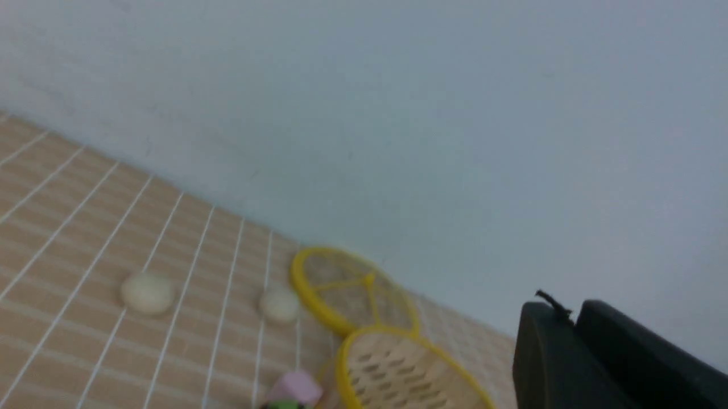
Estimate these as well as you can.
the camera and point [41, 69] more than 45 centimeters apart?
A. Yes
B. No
A.
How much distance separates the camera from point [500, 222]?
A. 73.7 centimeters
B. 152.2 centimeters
A.
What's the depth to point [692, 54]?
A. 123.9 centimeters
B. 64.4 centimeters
B.
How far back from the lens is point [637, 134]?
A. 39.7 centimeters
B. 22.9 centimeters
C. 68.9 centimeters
C.
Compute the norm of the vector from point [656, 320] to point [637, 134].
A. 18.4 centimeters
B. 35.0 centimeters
B.
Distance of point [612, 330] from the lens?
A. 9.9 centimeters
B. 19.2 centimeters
A.
